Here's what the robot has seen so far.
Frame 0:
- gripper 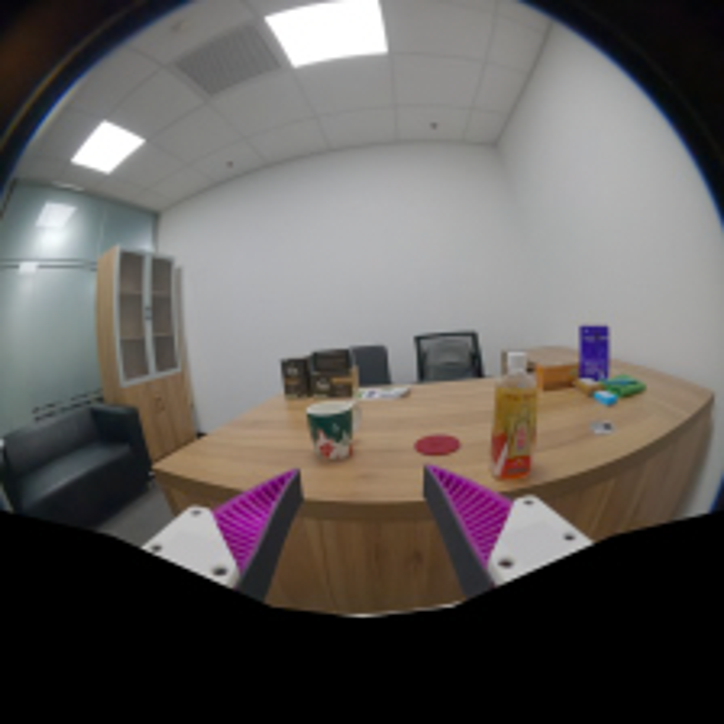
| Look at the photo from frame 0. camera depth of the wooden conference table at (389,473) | 42.9 cm. |
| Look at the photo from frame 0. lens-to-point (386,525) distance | 35.7 cm. |
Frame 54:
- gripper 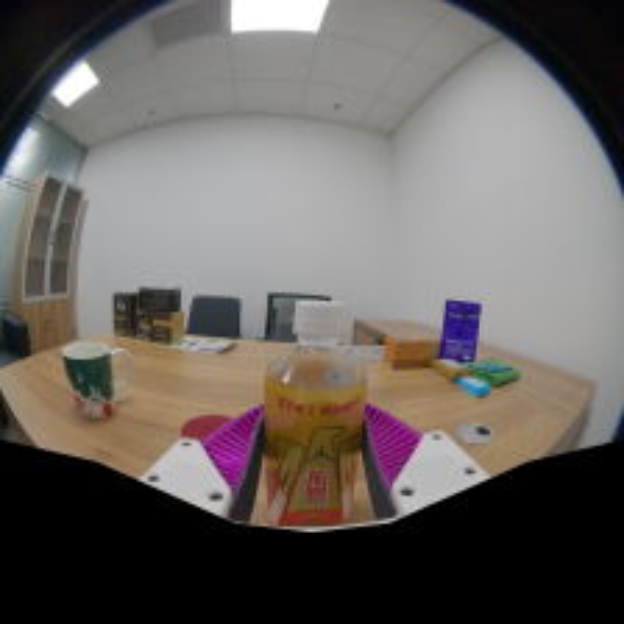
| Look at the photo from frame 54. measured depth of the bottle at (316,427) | 10.2 cm. |
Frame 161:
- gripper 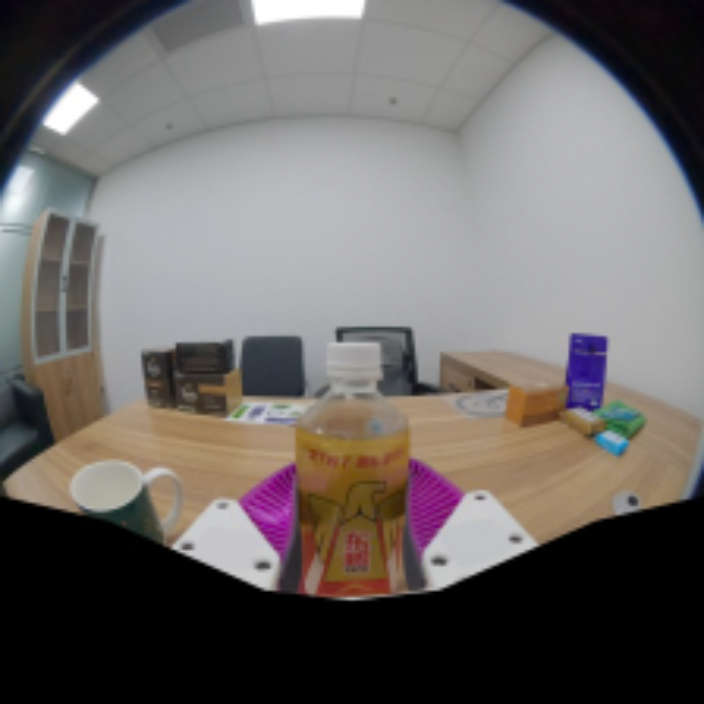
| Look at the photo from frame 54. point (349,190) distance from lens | 188.1 cm. |
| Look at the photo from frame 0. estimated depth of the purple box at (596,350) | 68.7 cm. |
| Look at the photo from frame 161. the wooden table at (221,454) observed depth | 39.4 cm. |
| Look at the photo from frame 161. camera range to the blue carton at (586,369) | 47.7 cm. |
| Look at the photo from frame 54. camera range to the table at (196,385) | 39.8 cm. |
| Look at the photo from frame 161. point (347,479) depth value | 10.3 cm. |
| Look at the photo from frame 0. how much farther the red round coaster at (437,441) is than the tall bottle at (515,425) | 19.7 cm. |
